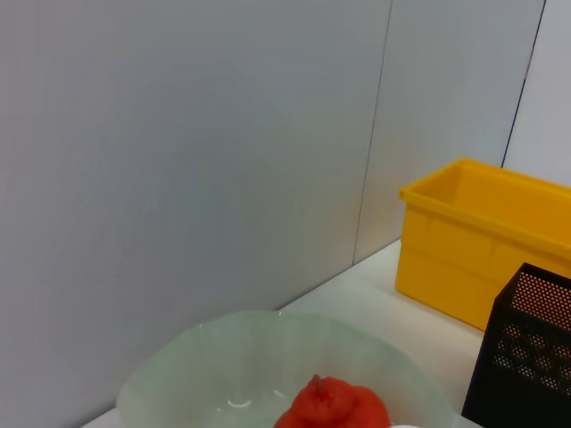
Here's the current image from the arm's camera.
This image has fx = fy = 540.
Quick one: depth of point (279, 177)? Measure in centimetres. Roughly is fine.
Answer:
Approx. 47 cm
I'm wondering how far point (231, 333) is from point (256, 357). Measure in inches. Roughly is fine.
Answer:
Approx. 1 in
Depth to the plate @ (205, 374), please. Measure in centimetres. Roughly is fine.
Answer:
Approx. 41 cm
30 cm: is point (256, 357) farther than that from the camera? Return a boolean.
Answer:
True
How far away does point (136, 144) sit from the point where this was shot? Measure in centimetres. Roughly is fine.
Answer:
Approx. 35 cm
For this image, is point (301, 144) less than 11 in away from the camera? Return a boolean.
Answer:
False
